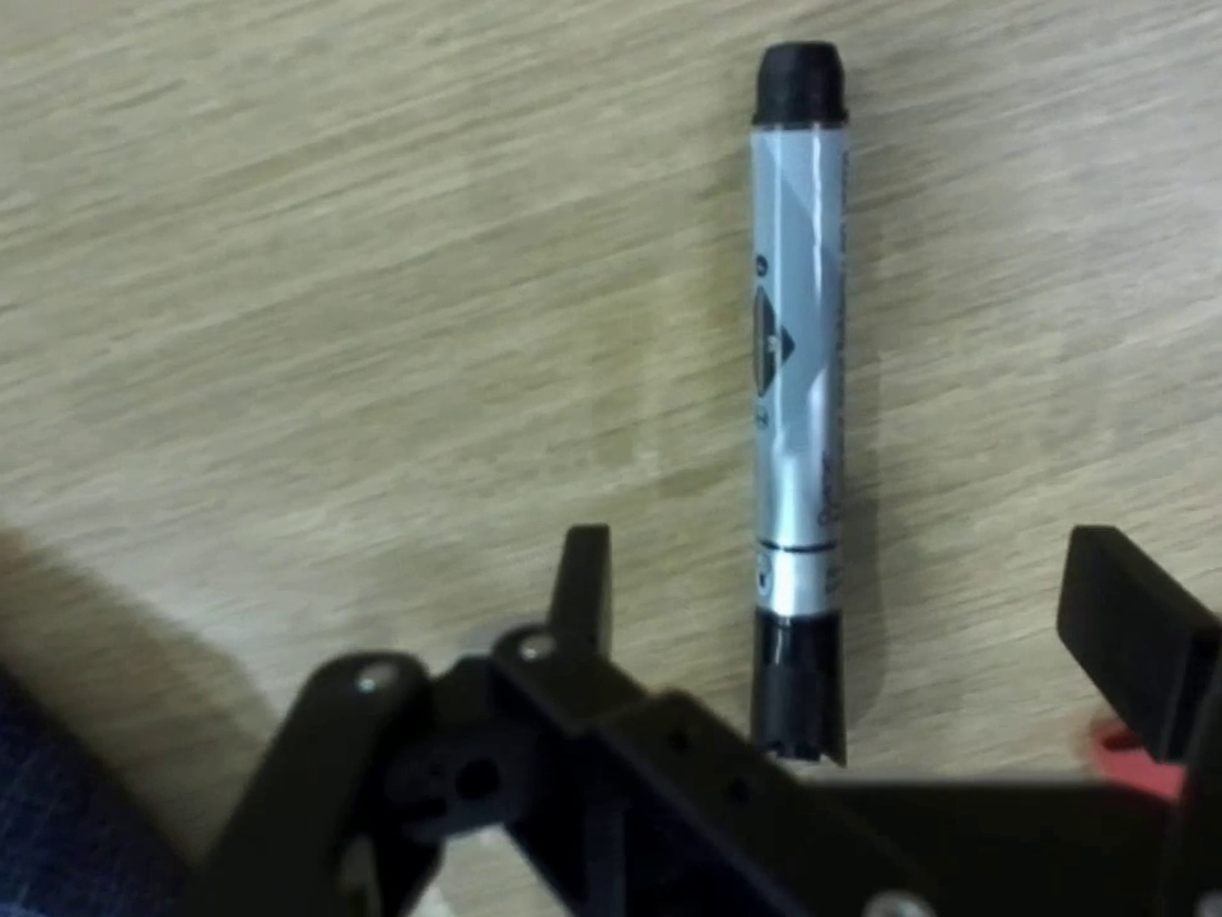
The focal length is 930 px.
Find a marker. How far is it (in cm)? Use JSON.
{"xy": [797, 138], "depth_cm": 14.8}
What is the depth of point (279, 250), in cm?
16.5
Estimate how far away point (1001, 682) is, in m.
0.20
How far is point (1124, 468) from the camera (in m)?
0.18
